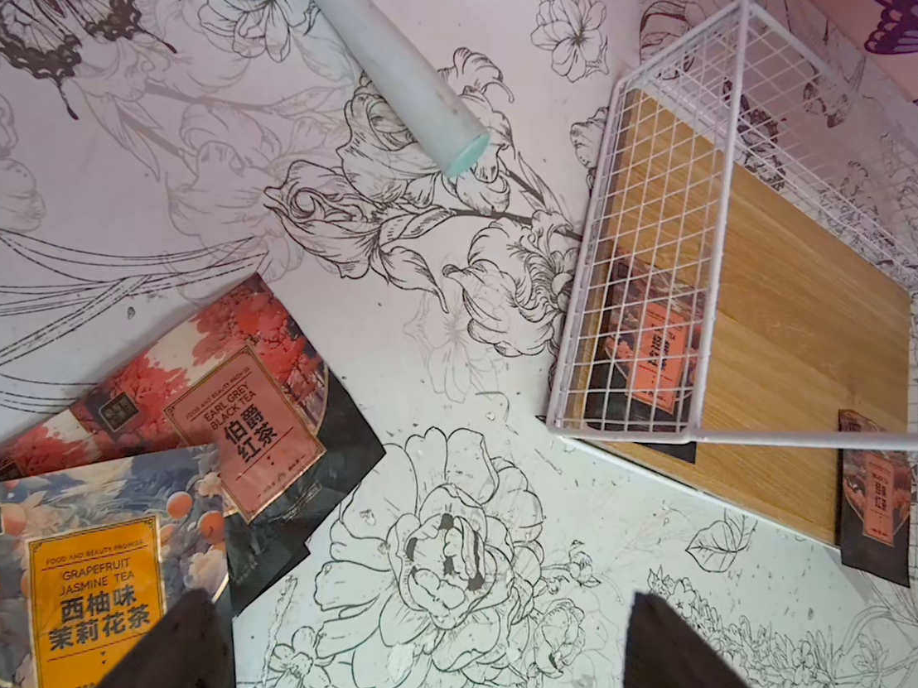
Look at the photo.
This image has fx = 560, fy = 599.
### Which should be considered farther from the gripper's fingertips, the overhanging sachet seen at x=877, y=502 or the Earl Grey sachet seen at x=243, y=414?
The overhanging sachet

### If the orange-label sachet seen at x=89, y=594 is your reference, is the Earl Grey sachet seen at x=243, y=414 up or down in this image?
Up

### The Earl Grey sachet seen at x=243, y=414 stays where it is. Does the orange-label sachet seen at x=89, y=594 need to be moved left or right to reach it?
Right

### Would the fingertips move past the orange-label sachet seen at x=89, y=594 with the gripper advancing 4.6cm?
No

